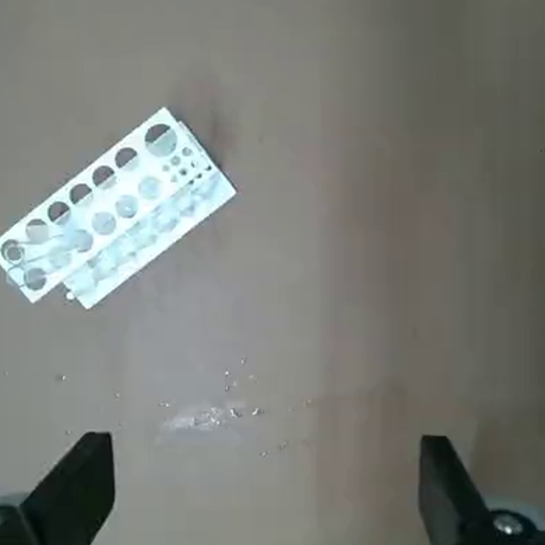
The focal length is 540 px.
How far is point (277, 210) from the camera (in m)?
0.618
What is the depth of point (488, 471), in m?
0.661
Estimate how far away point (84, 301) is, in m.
0.622
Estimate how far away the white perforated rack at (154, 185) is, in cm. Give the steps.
Actual size ≈ 22.5 cm
Opposite edges: (21, 290), (201, 148)
Size in the image = √((201 - 21)² + (290 - 148)²) = 229 px
Distance from the camera = focal length × actual size / size in the image = 540 × 22.5 / 229 = 53.1 cm
